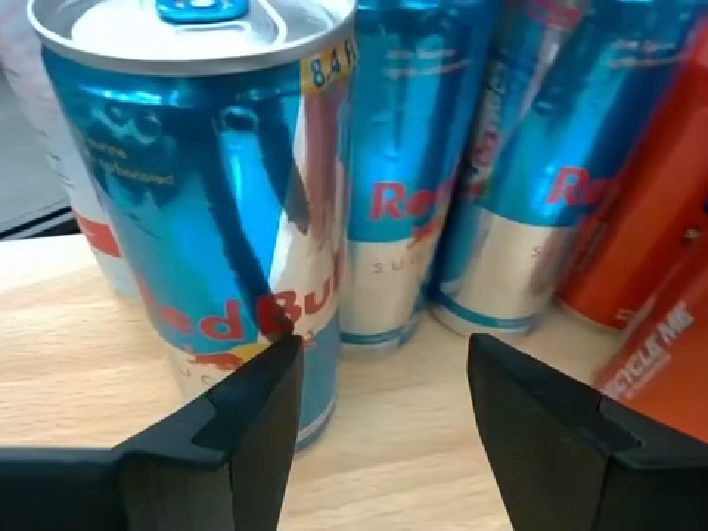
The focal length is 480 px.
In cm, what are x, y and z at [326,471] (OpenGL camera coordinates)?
(-0.9, -6.8, -15.7)

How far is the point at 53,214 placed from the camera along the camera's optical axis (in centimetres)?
152.2

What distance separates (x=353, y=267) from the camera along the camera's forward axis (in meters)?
0.157

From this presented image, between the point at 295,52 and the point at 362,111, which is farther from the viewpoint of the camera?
the point at 362,111

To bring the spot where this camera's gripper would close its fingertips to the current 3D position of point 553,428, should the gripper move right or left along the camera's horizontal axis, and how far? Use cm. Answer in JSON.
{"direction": "right", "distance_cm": 2.3}

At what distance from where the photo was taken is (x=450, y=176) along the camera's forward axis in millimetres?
142

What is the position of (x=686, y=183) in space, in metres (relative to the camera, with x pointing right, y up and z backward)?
(0.102, 0.025, -0.148)

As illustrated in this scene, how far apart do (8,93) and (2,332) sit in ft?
7.639

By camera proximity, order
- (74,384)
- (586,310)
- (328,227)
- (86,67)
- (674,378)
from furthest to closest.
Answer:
1. (586,310)
2. (74,384)
3. (674,378)
4. (328,227)
5. (86,67)

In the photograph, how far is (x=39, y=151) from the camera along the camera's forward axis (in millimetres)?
1689

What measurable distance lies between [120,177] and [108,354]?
0.127 m

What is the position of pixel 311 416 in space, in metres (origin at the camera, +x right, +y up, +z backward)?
(-0.014, -0.048, -0.151)

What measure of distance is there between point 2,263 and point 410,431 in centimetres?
19.7

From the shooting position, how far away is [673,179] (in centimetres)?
15.0

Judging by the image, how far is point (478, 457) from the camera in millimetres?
165

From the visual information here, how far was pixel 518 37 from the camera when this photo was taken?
12.0 centimetres

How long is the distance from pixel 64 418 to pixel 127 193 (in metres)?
0.122

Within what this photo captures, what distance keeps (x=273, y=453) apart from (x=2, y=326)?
0.174 m

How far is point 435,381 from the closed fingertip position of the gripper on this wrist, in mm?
82

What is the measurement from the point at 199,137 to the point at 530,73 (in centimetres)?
8.9

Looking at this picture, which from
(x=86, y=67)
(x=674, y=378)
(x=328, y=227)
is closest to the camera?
(x=86, y=67)

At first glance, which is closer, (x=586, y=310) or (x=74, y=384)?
(x=74, y=384)

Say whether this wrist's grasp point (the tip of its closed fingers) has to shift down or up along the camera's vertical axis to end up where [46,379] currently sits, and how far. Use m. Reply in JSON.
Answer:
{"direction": "down", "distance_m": 0.023}

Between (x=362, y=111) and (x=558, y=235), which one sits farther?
(x=558, y=235)

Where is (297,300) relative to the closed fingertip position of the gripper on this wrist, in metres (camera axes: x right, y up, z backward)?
(-0.021, 0.012, -0.006)

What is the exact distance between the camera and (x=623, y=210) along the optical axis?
6.58 inches

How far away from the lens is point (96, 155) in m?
0.082
